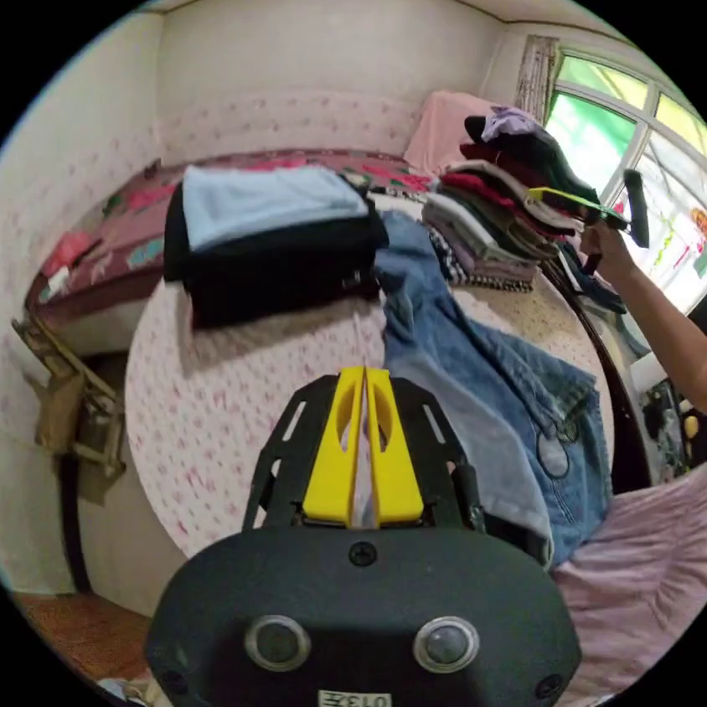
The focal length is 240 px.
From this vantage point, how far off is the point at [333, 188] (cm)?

37.9

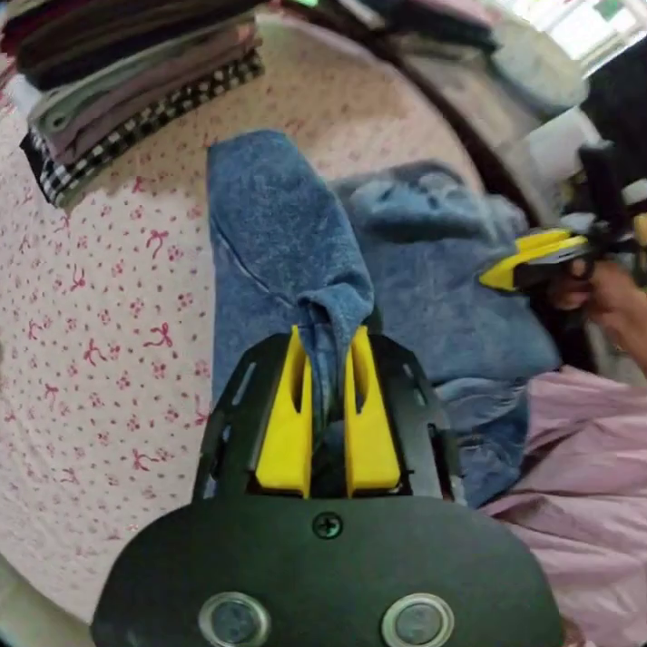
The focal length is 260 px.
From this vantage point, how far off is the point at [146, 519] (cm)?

20.1

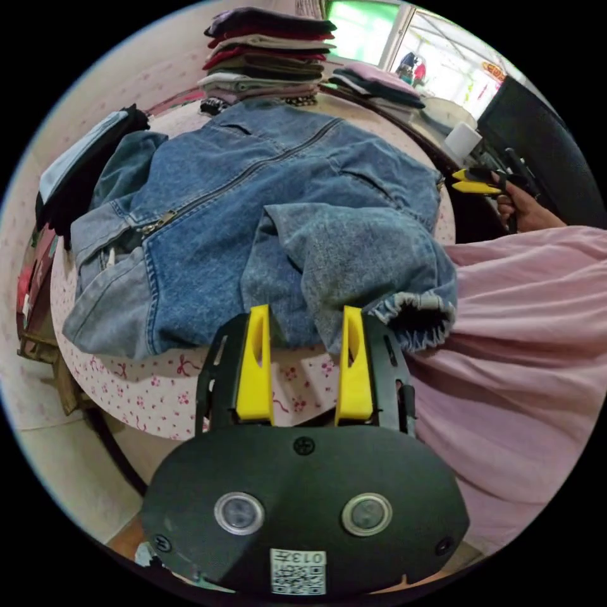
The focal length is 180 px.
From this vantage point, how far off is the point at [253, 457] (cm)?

4.2

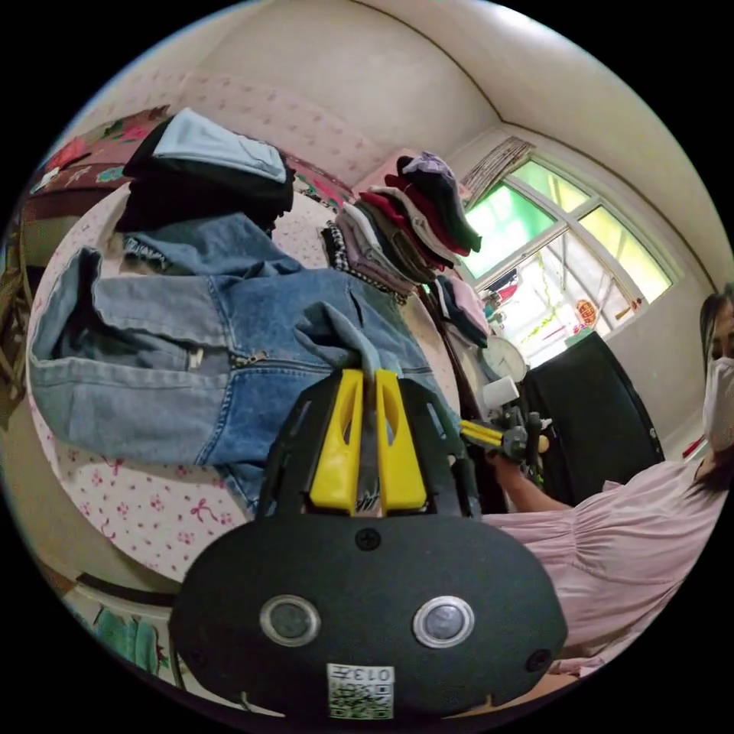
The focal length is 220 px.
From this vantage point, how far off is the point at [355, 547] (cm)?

4.4

